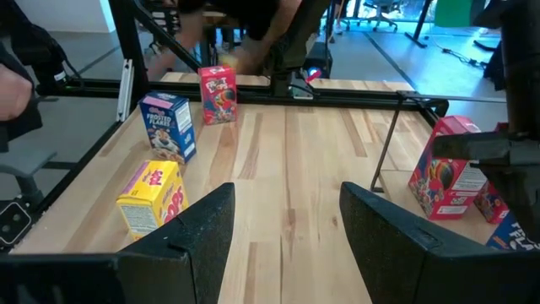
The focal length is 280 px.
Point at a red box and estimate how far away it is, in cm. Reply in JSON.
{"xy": [218, 76], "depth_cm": 57.1}
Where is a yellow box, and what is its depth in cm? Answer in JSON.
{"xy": [153, 199], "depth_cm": 28.7}
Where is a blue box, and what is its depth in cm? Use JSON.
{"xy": [509, 239], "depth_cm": 28.4}
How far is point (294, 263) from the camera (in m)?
0.36
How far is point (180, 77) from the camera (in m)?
0.83
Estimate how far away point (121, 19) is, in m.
0.62
